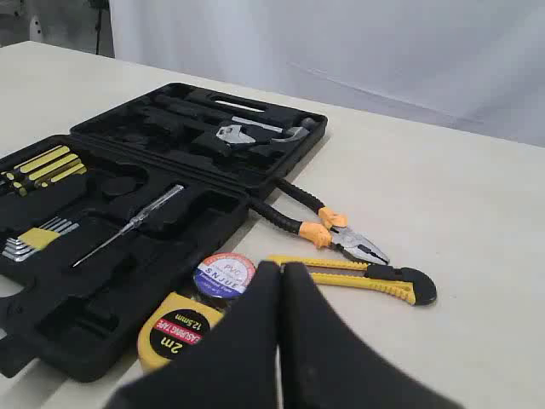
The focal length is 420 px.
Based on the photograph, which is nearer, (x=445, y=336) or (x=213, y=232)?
(x=445, y=336)

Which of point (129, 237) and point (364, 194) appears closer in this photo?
point (129, 237)

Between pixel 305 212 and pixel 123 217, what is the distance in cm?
17.6

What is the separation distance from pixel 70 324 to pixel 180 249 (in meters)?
0.098

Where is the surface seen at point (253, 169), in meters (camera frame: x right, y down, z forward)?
(-0.021, -0.021, 0.486)

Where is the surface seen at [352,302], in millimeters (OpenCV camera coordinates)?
(65, 91, 336)

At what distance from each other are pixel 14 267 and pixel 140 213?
10.7 centimetres

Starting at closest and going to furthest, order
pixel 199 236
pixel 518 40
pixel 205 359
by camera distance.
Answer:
1. pixel 205 359
2. pixel 199 236
3. pixel 518 40

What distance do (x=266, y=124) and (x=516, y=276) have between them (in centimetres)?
34.4

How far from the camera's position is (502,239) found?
418mm

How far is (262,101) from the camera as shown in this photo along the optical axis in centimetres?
63.4

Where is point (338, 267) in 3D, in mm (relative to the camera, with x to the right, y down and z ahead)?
(57, 68, 360)

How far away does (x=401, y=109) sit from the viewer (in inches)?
41.42

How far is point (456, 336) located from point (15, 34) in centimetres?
201.4

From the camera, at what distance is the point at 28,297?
293 mm

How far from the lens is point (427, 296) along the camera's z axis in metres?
0.339

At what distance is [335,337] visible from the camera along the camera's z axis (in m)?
0.078

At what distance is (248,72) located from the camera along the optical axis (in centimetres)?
113.2

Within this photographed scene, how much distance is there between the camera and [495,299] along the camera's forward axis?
1.148 feet

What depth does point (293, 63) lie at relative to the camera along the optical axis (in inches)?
42.40

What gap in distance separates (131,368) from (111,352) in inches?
0.66

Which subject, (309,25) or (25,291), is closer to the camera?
(25,291)

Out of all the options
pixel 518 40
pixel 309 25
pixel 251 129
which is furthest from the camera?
pixel 309 25
